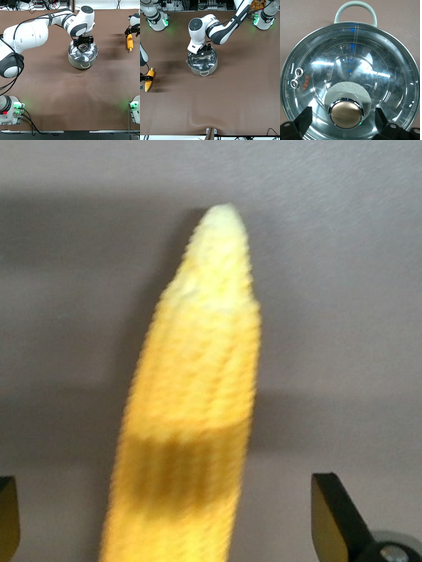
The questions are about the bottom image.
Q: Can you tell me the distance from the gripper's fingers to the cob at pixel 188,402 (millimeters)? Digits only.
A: 28
